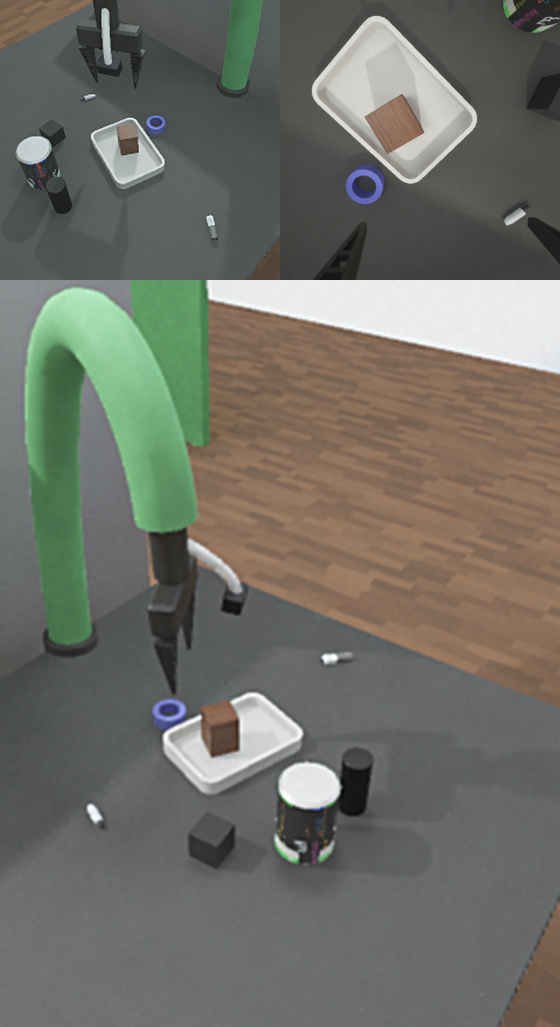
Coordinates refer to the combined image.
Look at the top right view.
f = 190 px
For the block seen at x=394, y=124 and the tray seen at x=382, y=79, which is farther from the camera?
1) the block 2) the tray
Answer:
2
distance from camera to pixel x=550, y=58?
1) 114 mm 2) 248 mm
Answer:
2
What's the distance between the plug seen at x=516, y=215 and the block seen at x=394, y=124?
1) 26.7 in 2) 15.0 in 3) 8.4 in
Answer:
3
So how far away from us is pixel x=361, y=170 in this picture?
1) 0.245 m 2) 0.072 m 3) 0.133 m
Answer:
1
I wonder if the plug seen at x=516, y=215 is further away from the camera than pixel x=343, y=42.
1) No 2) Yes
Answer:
2
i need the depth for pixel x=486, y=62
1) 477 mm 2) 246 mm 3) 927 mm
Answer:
2
